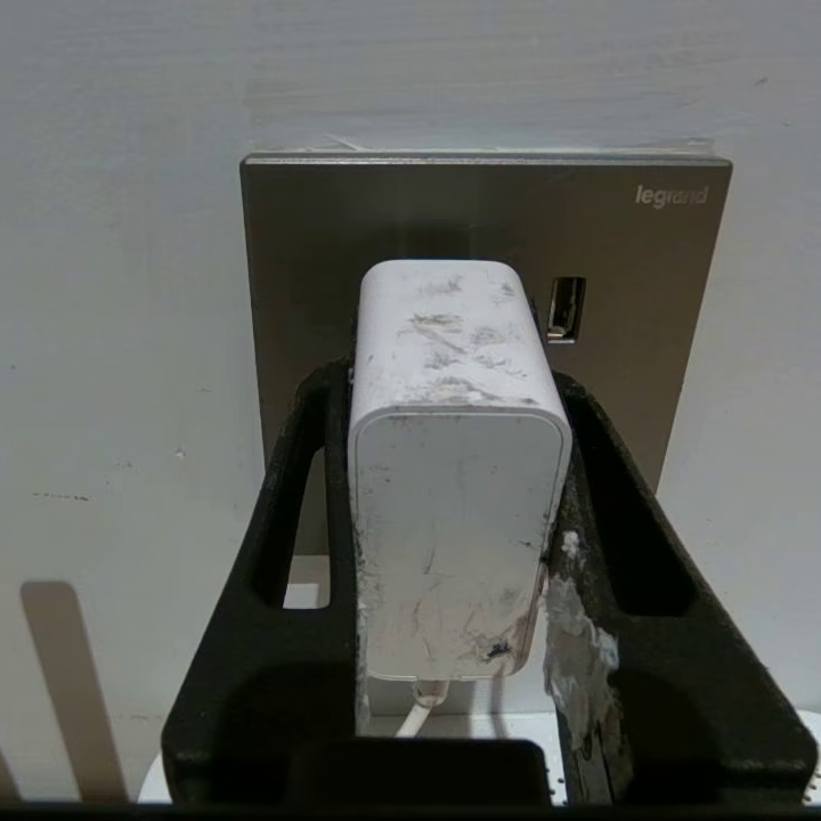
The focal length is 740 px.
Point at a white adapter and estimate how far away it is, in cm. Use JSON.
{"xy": [457, 456], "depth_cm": 9.8}
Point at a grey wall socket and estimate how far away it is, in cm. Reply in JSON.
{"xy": [480, 217], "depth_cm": 13.6}
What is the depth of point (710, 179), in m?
0.13
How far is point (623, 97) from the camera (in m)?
0.14
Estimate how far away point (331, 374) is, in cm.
12.5
